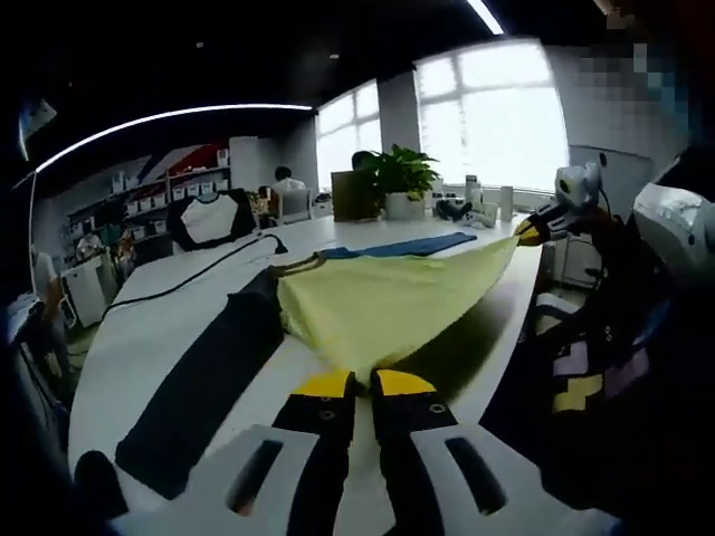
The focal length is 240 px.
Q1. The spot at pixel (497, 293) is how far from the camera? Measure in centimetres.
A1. 31.9 centimetres

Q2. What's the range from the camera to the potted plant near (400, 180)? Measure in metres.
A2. 1.015 metres

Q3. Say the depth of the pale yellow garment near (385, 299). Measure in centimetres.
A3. 30.7 centimetres

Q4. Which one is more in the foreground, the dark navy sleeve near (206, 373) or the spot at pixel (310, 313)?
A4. The dark navy sleeve near (206, 373)

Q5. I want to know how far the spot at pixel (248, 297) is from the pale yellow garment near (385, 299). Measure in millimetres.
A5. 205 millimetres

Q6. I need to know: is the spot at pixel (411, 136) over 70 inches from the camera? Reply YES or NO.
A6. YES

